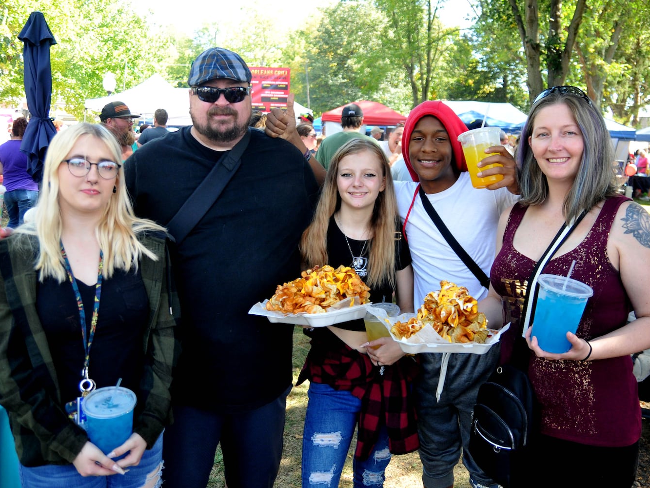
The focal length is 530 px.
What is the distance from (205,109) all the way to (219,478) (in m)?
2.66

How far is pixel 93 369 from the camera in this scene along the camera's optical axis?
2.17 meters

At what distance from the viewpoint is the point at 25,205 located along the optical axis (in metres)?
9.34

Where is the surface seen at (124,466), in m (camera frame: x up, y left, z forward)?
(-0.89, 0.81, 2.13)

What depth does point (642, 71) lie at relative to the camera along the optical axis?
113 ft

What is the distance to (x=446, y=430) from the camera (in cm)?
282

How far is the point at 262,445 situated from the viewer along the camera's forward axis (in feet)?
8.99

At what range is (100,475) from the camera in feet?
6.89

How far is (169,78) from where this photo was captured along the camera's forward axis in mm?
63188

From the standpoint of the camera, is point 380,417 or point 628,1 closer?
point 380,417

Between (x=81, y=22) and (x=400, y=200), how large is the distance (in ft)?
105

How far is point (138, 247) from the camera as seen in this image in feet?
7.49

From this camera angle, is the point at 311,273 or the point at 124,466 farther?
the point at 311,273

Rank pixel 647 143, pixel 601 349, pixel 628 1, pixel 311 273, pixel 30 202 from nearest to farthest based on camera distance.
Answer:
1. pixel 601 349
2. pixel 311 273
3. pixel 30 202
4. pixel 628 1
5. pixel 647 143

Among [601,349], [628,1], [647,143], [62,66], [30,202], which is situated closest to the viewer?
[601,349]

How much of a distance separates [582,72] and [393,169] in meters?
24.9

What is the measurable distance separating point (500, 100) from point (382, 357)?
40862 mm

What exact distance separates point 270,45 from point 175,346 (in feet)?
231

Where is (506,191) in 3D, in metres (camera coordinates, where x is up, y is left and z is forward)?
(0.30, -1.03, 2.95)

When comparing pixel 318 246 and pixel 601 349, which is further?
pixel 318 246

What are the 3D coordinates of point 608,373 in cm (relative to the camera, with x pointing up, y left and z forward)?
(-52, -113, 208)

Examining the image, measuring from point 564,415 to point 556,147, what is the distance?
43.8 inches

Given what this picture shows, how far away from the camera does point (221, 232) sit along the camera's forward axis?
2.62 metres
